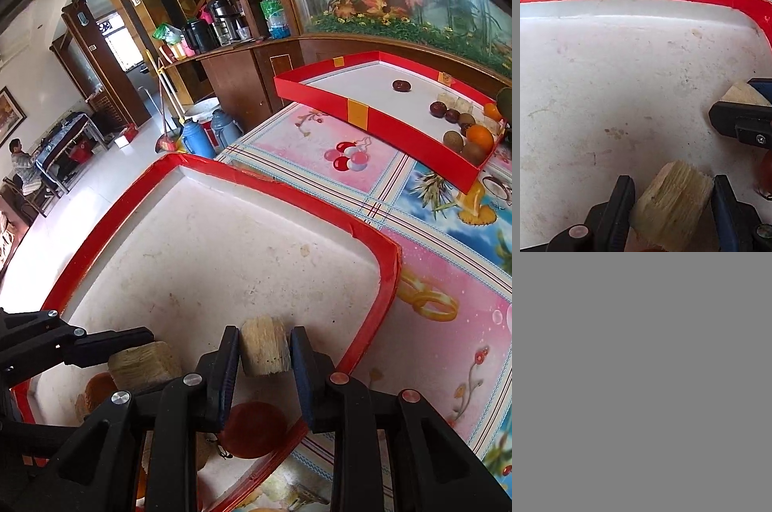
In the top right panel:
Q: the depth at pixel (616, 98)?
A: 14.8 cm
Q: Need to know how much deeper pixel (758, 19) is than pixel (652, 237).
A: 7.2 cm
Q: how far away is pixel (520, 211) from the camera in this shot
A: 12.1 cm
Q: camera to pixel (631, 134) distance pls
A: 14.0 cm
